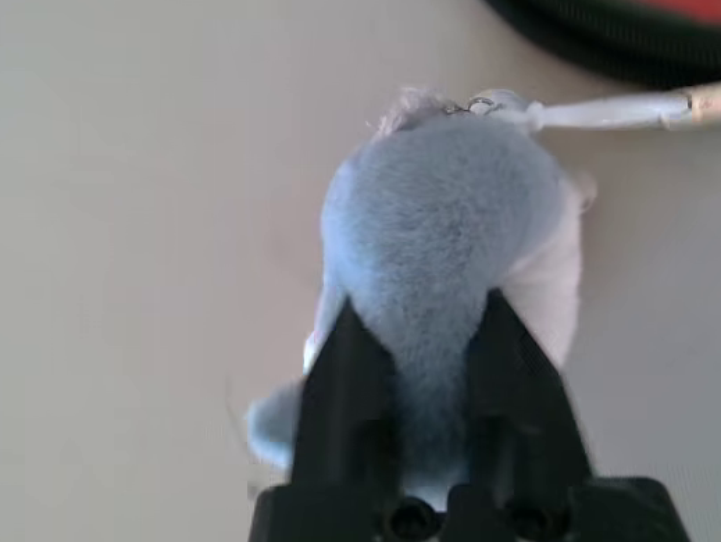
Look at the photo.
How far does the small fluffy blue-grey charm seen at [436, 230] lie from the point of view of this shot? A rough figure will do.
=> The picture puts the small fluffy blue-grey charm seen at [436, 230] at a depth of 10 centimetres.
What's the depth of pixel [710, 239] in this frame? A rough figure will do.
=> From the viewpoint of this photo, pixel [710, 239] is 13 centimetres away.
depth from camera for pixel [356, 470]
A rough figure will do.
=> The estimated depth of pixel [356, 470] from the camera is 8 centimetres.
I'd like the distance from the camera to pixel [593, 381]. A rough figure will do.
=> In camera coordinates, pixel [593, 381] has a depth of 13 centimetres.
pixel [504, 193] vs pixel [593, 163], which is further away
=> Of the two, pixel [504, 193] and pixel [593, 163], the farther is pixel [593, 163].
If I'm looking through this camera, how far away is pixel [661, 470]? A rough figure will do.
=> From the lens, pixel [661, 470] is about 12 centimetres away.
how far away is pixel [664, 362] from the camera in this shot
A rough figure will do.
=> The distance from the camera to pixel [664, 362] is 12 centimetres.
